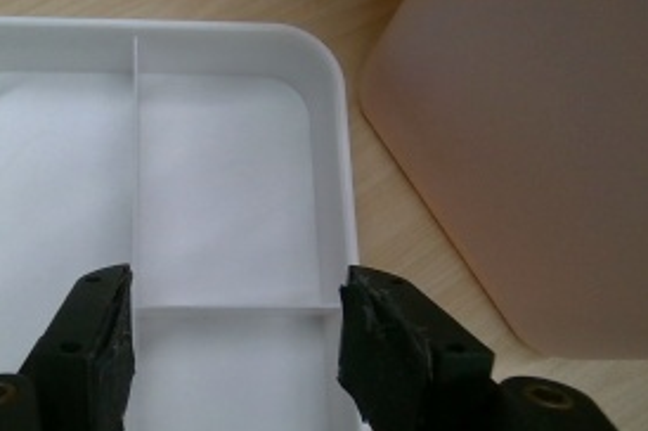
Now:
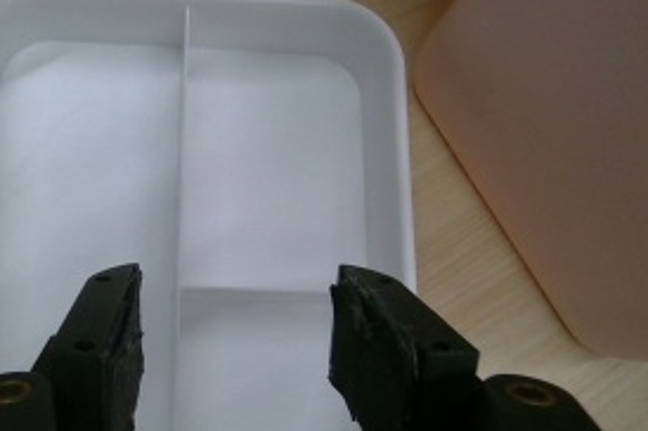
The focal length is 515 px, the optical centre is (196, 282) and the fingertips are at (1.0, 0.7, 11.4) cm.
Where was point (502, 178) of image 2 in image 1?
[443, 189]
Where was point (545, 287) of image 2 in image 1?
[490, 291]
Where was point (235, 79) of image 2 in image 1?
[187, 102]
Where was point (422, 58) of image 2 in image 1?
[364, 76]
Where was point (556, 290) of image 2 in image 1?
[500, 294]
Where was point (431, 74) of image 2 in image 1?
[374, 91]
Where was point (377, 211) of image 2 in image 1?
[326, 226]
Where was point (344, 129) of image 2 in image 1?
[293, 146]
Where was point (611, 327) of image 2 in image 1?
[549, 329]
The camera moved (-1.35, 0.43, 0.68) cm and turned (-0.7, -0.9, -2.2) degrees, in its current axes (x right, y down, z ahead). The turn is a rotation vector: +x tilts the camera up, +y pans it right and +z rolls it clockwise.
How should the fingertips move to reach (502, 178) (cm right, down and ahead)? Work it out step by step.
Same point in image 1: (443, 189)
Lens distortion: small
Without the rotation = (443, 189) rotated by (0.7, 0.9, 2.2) degrees = (457, 192)
Parallax in x = 457 - 502 = -45 px
Pixels from centre = 457 - 196 = 261 px
Depth = (focal length * move right - pixels from centre * move ahead) / parallax = (515 * (-1.35) - 261 * 0.68) / (-45) = (-695.25 - 177.48) / (-45) = -872.73 / (-45) = 19.4 cm
Right of the camera = (x - centre x) * depth / focal length = (502 - 196) * 19.4 / 515 = 11.5 cm
Down from the camera = (y - centre y) * depth / focal length = (178 - 282) * 19.4 / 515 = -3.9 cm
Offset = (right, down, depth) - fingertips = (11.5, -3.9, 19.4) - (1.0, 0.7, 11.4) = (10.5, -4.6, 8.0) cm
Between the fingers? no
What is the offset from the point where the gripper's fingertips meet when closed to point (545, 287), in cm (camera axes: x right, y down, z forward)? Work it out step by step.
Same point in image 1: (490, 291)
Lens distortion: small
Without the rotation = (490, 291) rotated by (0.7, 0.9, 2.2) degrees = (500, 296)
Parallax in x = 500 - 545 = -45 px
Pixels from centre = 500 - 196 = 304 px
Depth = (focal length * move right - pixels from centre * move ahead) / parallax = (515 * (-1.35) - 304 * 0.68) / (-45) = (-695.25 - 206.72) / (-45) = -901.97 / (-45) = 20.0 cm
Right of the camera = (x - centre x) * depth / focal length = (545 - 196) * 20.0 / 515 = 13.6 cm
Down from the camera = (y - centre y) * depth / focal length = (287 - 282) * 20.0 / 515 = 0.2 cm
Offset = (right, down, depth) - fingertips = (13.6, 0.2, 20.0) - (1.0, 0.7, 11.4) = (12.6, -0.5, 8.6) cm
Between the fingers? no
